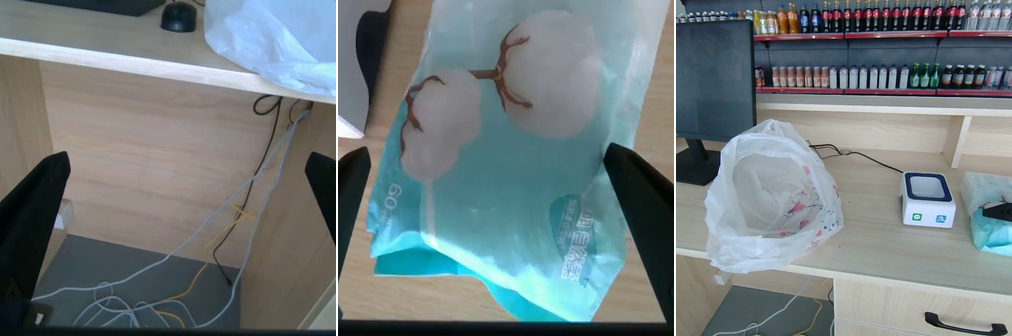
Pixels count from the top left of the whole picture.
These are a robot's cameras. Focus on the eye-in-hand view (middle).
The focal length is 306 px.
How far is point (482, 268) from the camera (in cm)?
11.4
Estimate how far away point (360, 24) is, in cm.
16.6
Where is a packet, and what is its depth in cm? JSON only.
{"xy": [515, 168], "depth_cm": 11.7}
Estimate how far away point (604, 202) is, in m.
0.116
